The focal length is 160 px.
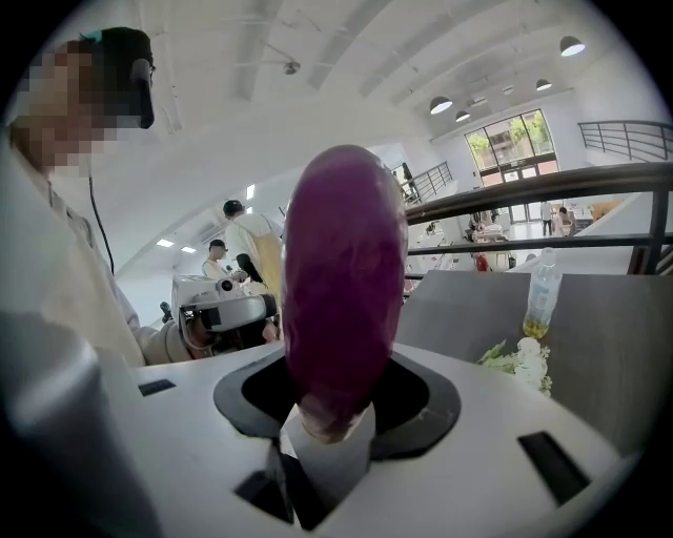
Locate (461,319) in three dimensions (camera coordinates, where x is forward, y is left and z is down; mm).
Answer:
(379, -353, 157)

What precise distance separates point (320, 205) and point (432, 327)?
51.1 cm

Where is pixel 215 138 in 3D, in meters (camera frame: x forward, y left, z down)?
(1.669, 1.881, -1.949)

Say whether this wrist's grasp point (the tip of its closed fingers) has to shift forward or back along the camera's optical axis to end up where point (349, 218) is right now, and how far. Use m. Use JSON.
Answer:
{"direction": "back", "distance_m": 0.054}

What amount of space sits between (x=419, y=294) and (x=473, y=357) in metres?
0.321

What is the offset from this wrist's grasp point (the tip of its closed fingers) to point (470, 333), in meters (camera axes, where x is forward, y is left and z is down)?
(0.220, -0.351, 0.125)

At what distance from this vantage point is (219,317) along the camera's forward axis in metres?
0.128

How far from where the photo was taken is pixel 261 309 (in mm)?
130

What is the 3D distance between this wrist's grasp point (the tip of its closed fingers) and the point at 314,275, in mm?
70

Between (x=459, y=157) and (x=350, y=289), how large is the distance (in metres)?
7.373

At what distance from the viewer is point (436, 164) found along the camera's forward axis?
4830mm

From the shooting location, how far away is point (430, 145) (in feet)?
15.244

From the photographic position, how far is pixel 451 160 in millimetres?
4599

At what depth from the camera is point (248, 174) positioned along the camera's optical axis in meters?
2.122

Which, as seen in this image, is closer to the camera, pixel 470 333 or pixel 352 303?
pixel 352 303

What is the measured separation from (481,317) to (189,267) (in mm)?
8066

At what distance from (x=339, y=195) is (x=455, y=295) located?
58.6 cm

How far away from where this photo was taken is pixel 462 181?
4.772 m

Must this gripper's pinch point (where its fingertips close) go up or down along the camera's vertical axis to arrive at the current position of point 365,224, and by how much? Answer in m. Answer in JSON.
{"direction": "up", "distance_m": 0.067}

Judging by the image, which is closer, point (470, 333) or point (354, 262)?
point (354, 262)

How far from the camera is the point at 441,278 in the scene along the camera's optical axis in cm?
57.4

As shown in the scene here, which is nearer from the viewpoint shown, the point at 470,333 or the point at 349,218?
the point at 349,218

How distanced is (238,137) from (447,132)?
652.8 cm

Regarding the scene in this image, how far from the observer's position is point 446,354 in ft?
1.065

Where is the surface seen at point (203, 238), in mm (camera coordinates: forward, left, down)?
(5288, 5465, -1119)
